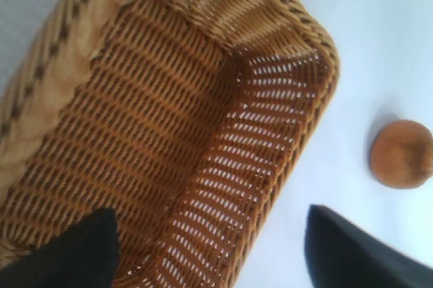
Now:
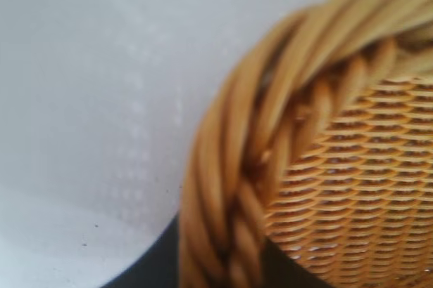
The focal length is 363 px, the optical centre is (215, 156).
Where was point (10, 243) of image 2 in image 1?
out of view
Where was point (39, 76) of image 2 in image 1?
out of view
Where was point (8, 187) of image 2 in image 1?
out of view
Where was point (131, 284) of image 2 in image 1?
on the gripper
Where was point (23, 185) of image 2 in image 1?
out of view
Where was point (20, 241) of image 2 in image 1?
out of view
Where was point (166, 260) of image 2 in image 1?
on the gripper
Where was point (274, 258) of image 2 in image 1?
on the gripper
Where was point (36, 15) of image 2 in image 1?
out of view
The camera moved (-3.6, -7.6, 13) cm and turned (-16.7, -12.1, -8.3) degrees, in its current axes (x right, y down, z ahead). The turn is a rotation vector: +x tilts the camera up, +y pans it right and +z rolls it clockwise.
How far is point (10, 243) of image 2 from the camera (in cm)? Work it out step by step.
In image 1: out of view, so can't triangulate
Depth ≈ 17.3 cm
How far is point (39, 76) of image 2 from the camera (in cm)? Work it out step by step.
In image 1: out of view, so can't triangulate
Depth ≈ 14.5 cm
